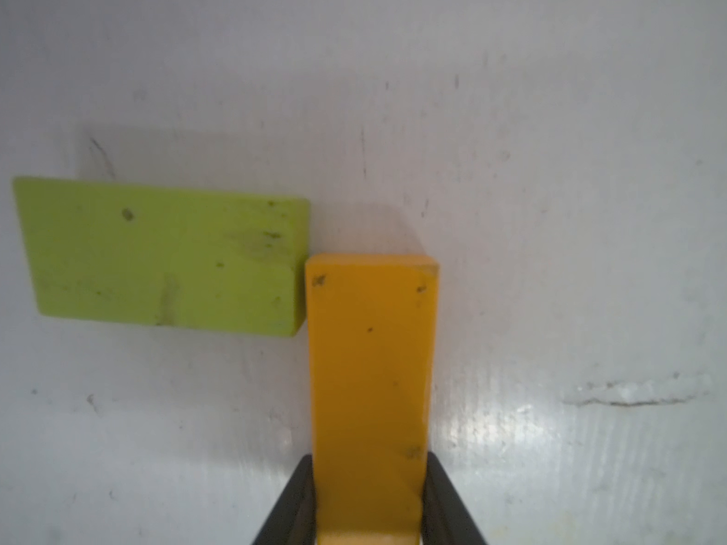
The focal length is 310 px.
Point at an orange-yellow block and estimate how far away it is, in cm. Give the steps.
Pixel: (372, 375)
Endpoints: (311, 399), (430, 399)
Size in the image = 430 - 311 = 119 px
Physical size ≈ 2.8 cm
Depth = focal length · physical size / size in the image = 310 · 2.8 / 119 = 7.3 cm
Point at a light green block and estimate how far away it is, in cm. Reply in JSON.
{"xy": [161, 255], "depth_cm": 6.8}
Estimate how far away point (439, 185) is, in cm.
7.4
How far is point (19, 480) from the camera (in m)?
0.099
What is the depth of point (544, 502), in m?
0.094
